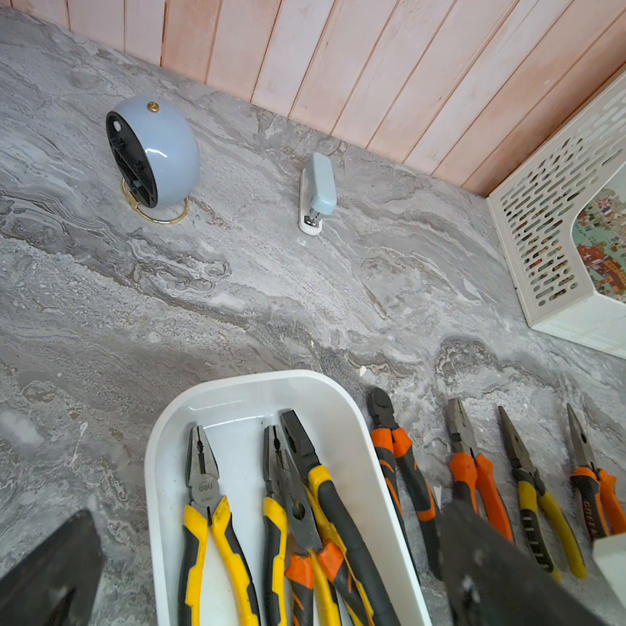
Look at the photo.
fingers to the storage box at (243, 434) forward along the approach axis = 15.9 centimetres
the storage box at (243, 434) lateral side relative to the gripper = left
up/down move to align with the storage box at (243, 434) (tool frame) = down 12.4 centimetres
